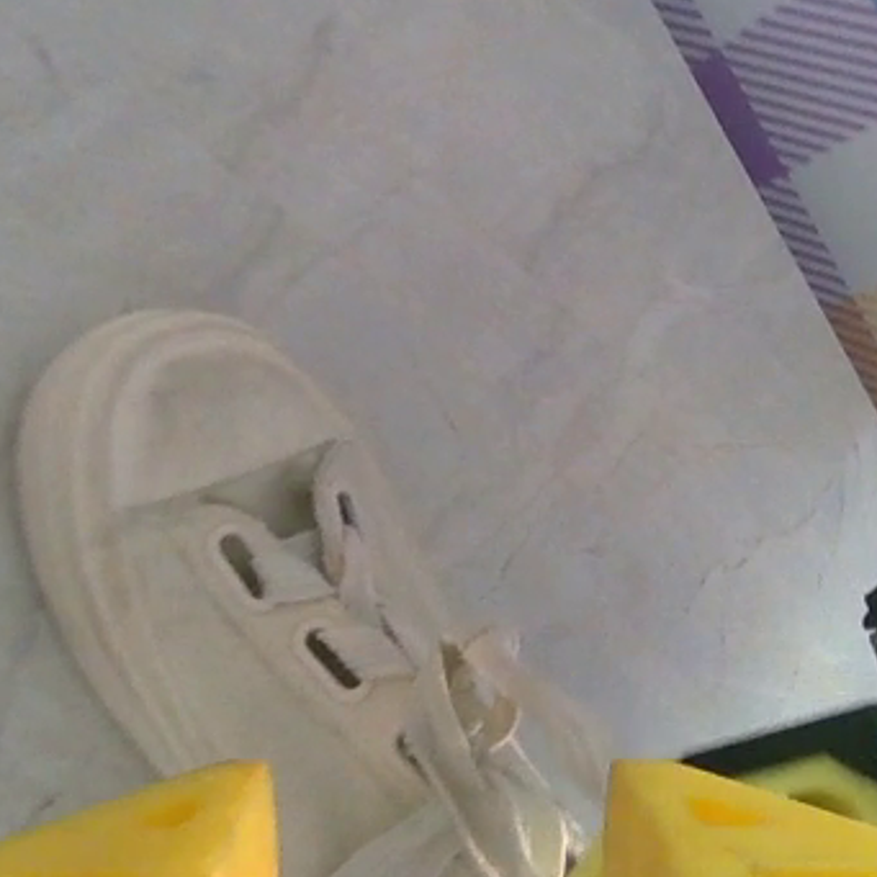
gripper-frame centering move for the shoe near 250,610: Left 45mm and down 75mm.
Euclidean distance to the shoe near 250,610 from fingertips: 161mm.
